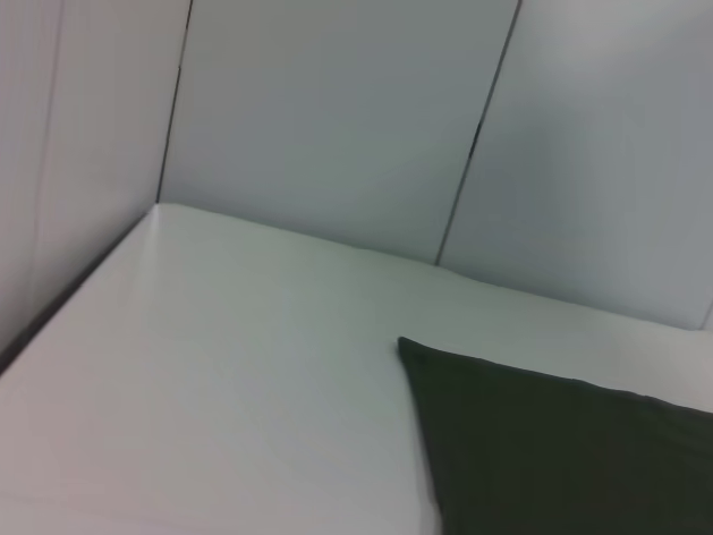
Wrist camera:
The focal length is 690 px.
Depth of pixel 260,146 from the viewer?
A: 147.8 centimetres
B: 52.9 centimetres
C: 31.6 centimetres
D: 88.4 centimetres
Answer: D
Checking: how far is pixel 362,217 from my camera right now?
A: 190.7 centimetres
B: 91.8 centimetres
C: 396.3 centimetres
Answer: B
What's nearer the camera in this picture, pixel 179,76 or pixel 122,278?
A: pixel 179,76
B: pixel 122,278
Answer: B
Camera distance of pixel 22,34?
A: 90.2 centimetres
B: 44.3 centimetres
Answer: B
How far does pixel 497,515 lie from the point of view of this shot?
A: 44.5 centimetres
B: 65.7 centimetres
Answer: A
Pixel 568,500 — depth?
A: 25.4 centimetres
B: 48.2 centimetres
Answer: B
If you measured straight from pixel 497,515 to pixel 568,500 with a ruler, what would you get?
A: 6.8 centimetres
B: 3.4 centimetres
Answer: A
